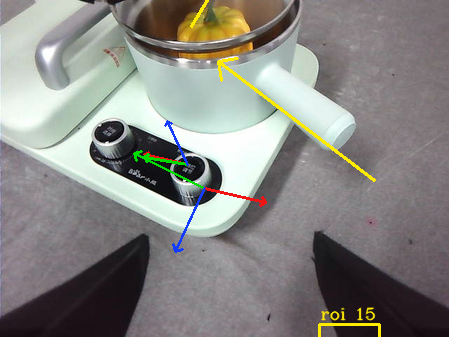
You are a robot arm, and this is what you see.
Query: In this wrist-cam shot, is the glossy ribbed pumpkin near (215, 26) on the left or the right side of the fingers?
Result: Left, that's it.
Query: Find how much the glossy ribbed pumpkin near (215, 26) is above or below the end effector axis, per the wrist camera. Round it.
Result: Target offset 9 centimeters up.
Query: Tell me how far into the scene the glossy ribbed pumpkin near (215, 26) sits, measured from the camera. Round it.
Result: Estimated at 31 centimeters.
